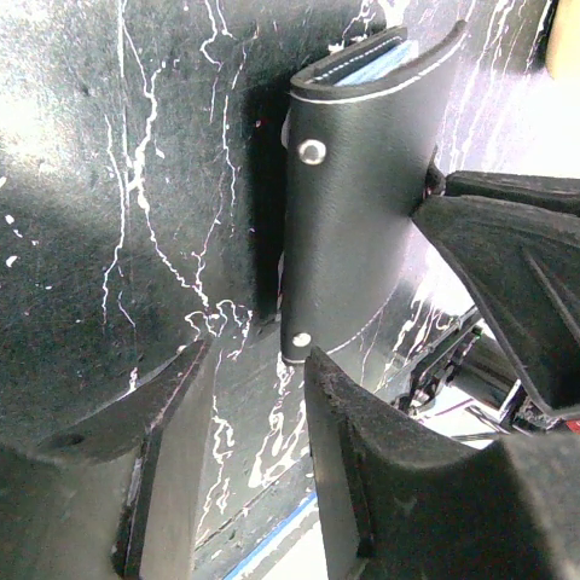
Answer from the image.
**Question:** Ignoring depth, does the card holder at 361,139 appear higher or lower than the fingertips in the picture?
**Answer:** The card holder at 361,139 is higher in the picture.

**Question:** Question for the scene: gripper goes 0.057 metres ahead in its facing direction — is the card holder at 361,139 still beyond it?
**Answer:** no

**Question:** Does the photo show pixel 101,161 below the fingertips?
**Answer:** No.

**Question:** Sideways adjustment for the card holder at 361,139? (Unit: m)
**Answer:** My estimate is 0.027 metres right.

